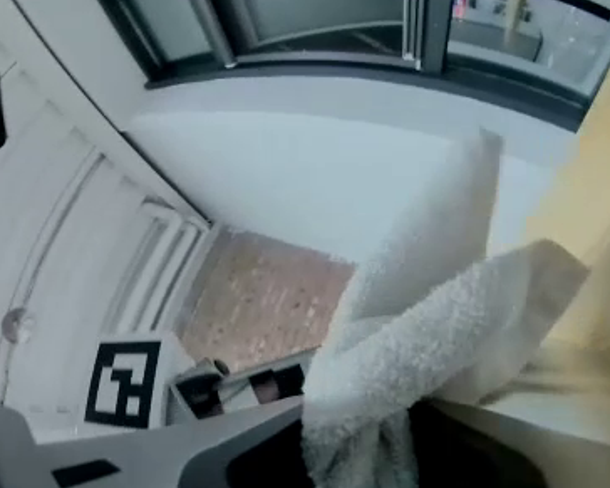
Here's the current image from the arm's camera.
**Question:** Which is closer to the camera if you compare the spot at <381, 42> and the spot at <245, 337>? Reply in plain English.
**Answer:** Of the spot at <381, 42> and the spot at <245, 337>, the lower depth value goes to the spot at <381, 42>.

**Question:** Which is closer to the camera if you compare the spot at <304, 103> and the spot at <227, 332>? Reply in plain English.
**Answer:** Of the spot at <304, 103> and the spot at <227, 332>, the lower depth value goes to the spot at <304, 103>.

**Question:** Which is closer to the camera if you compare the spot at <349, 213> and the spot at <144, 309>? Reply in plain English.
**Answer:** Of the spot at <349, 213> and the spot at <144, 309>, the lower depth value goes to the spot at <349, 213>.

**Question:** How far into the scene is the spot at <190, 265>, counting from the camera (feet)? Reply in plain English.
**Answer:** The depth of the spot at <190, 265> is 6.5 ft.

**Question:** How far apart, point to point, are the spot at <381, 42> and the spot at <245, 337> (feet)? Reply in plain English.
**Answer:** From the spot at <381, 42> to the spot at <245, 337> it is 5.9 ft.

**Question:** Estimate, in the real 3D scene, the distance from the spot at <304, 103> to the spot at <190, 265>. (Unit: feet) Reply in plain English.
**Answer:** The distance separating the spot at <304, 103> and the spot at <190, 265> is roughly 5.2 ft.

**Question:** Measure the spot at <227, 332> to the spot at <349, 213>, straight line. (Unit: feet) Reply in plain English.
**Answer:** The segment joining the spot at <227, 332> and the spot at <349, 213> has a length of 4.0 ft.

